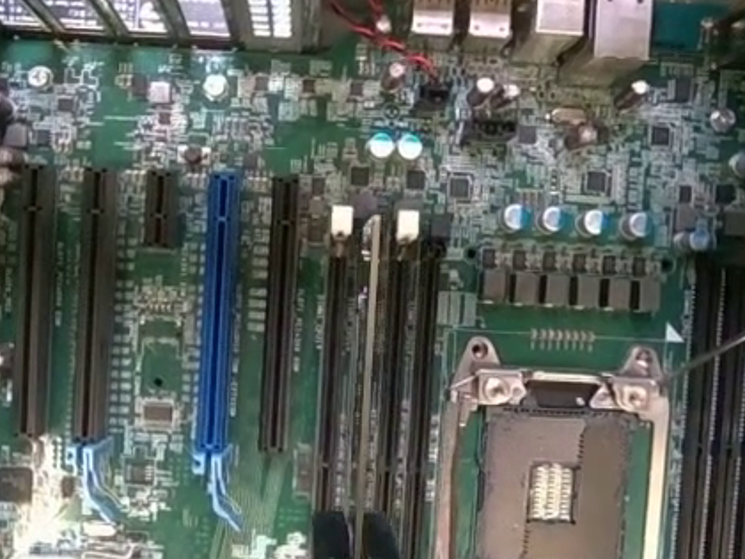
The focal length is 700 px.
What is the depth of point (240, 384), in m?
0.237
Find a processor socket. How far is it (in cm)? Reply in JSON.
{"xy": [557, 481], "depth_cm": 23.6}
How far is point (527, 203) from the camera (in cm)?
23.4
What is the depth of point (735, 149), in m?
0.234
